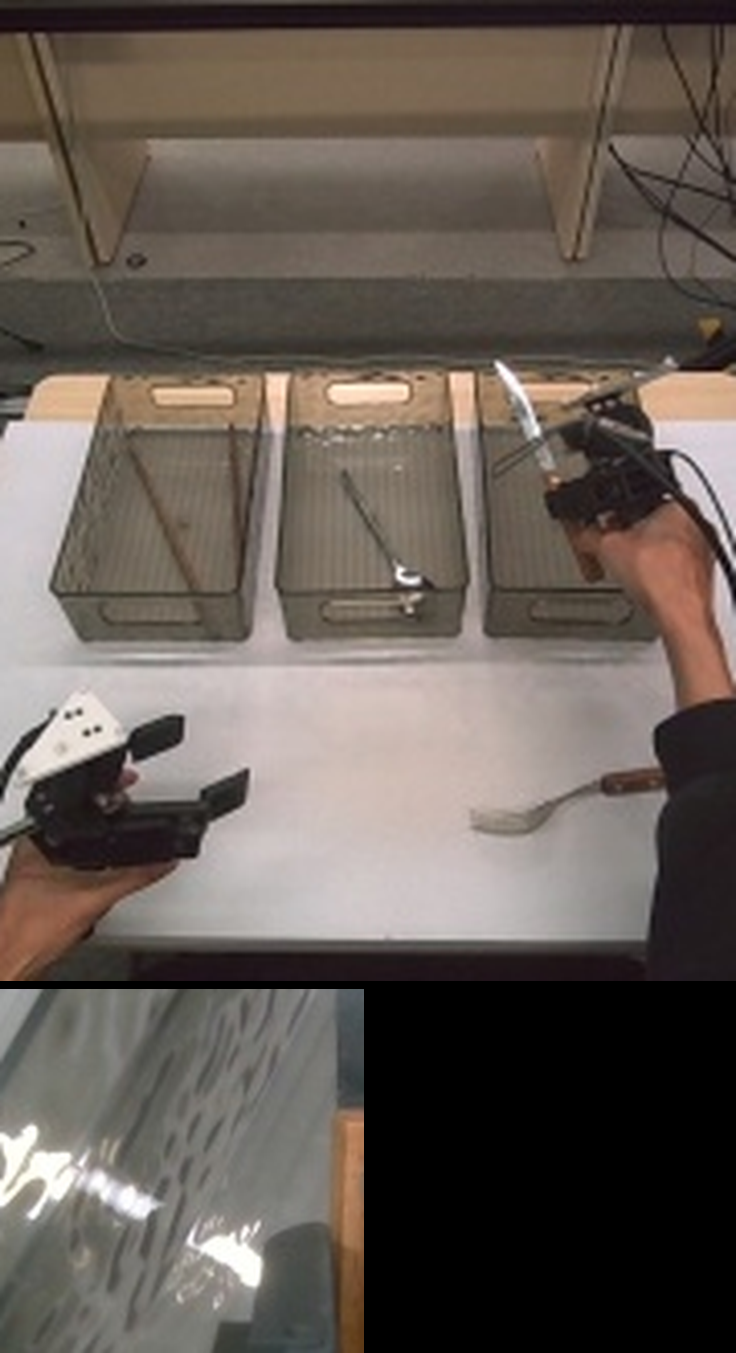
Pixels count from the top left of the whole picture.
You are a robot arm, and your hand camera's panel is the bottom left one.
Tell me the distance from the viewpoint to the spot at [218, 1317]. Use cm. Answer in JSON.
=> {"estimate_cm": 19.4}
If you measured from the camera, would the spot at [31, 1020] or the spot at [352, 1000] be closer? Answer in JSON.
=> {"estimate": "spot at [352, 1000]"}
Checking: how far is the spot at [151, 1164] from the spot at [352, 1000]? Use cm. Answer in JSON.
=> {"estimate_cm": 8.5}
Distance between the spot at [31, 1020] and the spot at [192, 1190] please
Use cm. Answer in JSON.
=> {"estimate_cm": 6.3}
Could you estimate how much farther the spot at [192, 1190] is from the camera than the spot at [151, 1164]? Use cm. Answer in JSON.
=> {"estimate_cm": 2.7}
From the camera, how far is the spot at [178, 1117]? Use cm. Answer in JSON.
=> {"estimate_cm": 17.0}
